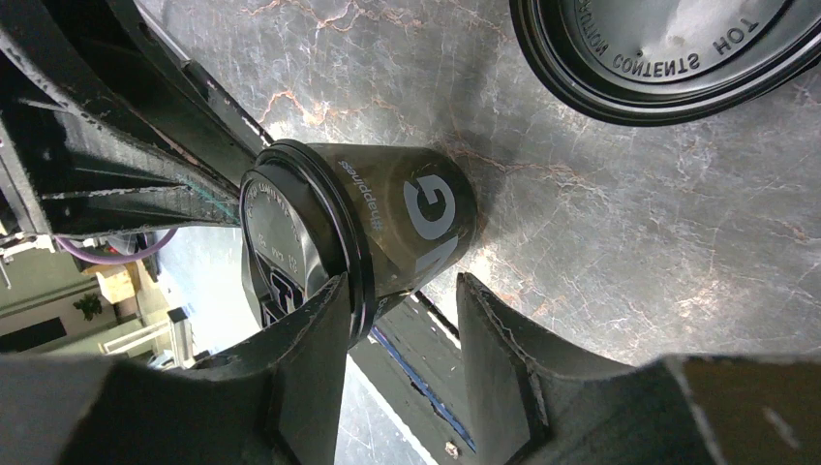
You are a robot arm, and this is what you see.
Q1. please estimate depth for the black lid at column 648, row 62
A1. 126 millimetres

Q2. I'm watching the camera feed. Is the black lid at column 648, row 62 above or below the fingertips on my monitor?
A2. Above

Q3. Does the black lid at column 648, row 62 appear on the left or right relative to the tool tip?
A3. Right

